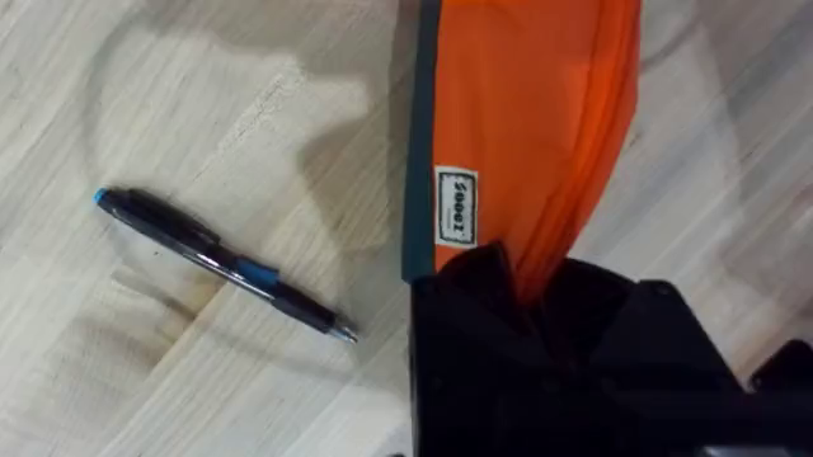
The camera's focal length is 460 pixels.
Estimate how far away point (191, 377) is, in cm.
25.3
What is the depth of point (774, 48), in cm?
26.0
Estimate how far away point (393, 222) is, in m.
0.249
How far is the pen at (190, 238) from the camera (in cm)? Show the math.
True span ~ 14.5 cm
Edge pixels: (99, 188), (355, 329)
Span in pixels = sqrt((355 - 99)**2 + (329 - 188)**2) = 292 px
Distance from the camera = focal length * true span / span in pixels = 460 * 14.5 / 292 = 22.8 cm
